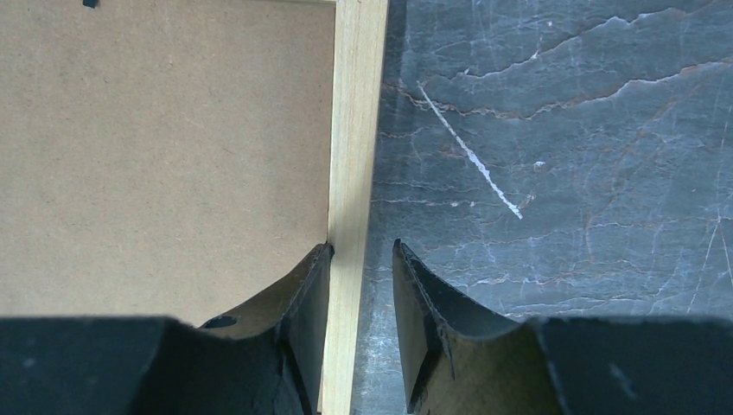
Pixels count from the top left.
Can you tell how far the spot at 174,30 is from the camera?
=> ~12.7 cm
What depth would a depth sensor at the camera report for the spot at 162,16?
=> ~12.6 cm
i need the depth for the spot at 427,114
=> ~13.7 cm
